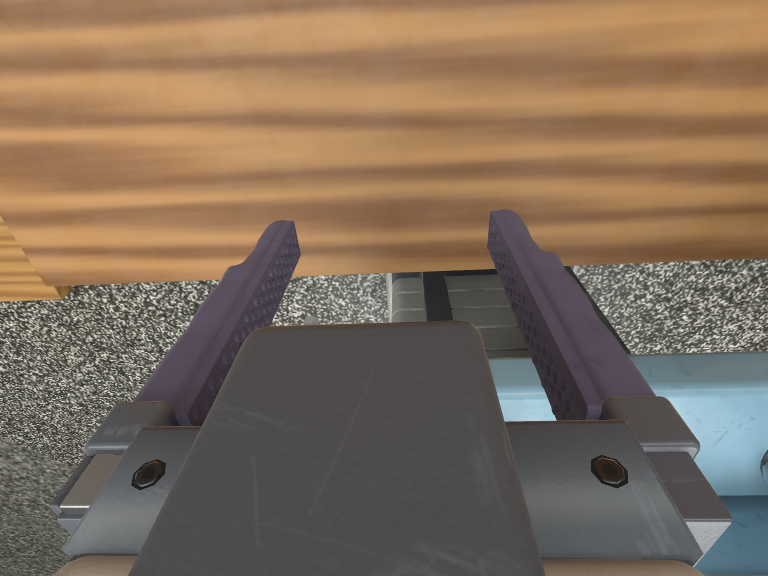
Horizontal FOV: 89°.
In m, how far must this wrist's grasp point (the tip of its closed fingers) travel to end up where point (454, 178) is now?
0.197

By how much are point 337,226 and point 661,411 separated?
323 mm

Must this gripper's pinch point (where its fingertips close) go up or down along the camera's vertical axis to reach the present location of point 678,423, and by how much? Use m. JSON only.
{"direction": "down", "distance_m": 0.048}

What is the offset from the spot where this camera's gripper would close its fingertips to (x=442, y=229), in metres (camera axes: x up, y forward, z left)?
(0.032, 0.201, -0.052)

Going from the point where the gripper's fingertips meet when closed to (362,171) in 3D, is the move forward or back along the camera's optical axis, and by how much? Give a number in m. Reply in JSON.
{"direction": "forward", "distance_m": 0.174}

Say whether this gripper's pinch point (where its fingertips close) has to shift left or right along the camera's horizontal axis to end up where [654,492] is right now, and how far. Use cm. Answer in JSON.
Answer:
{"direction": "right", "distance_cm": 3.3}

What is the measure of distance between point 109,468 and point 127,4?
1.123 ft

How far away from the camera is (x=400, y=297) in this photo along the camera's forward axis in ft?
3.503

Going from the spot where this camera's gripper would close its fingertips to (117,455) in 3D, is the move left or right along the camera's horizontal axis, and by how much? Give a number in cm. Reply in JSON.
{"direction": "left", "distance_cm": 5.2}

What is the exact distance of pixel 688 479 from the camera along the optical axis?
64 millimetres

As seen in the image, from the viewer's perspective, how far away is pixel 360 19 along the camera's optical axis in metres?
0.280

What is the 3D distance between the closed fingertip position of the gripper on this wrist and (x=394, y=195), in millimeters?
194

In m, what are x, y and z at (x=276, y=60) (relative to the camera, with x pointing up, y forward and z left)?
(0.172, 0.296, 0.081)

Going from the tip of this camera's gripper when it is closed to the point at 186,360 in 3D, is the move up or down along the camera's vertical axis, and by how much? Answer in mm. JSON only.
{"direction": "down", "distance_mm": 41}

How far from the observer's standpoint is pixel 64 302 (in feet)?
5.015

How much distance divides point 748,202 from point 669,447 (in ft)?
1.317

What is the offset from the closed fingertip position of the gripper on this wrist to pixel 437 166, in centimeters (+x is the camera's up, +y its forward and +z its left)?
(8.1, 16.9, -4.3)

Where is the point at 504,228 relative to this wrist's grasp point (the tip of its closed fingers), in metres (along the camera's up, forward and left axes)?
(-0.001, -0.022, -0.041)

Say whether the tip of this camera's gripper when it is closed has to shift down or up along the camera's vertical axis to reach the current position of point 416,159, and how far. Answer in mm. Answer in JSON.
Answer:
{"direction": "up", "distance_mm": 86}

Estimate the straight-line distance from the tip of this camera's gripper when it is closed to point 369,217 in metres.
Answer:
0.202
